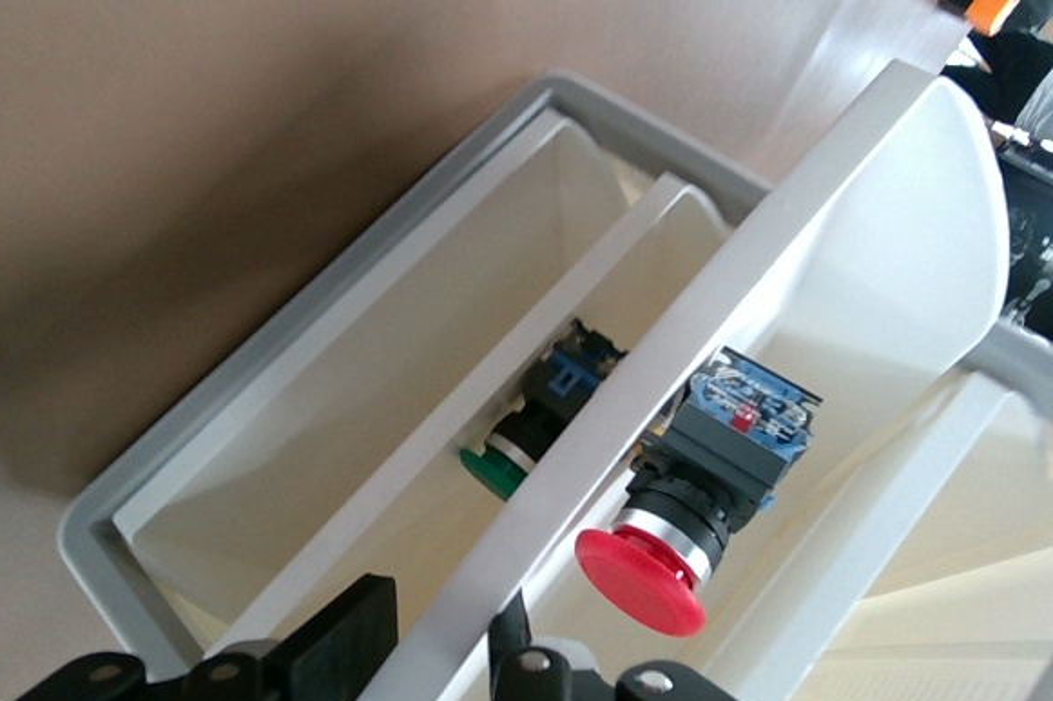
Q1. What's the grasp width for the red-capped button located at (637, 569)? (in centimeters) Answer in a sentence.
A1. A gripper closing on the red-capped button located at (637, 569) needs an opening of about 3.6 centimeters.

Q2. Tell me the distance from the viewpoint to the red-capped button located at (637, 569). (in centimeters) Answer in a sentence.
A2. The red-capped button located at (637, 569) is at a depth of 16.5 centimeters.

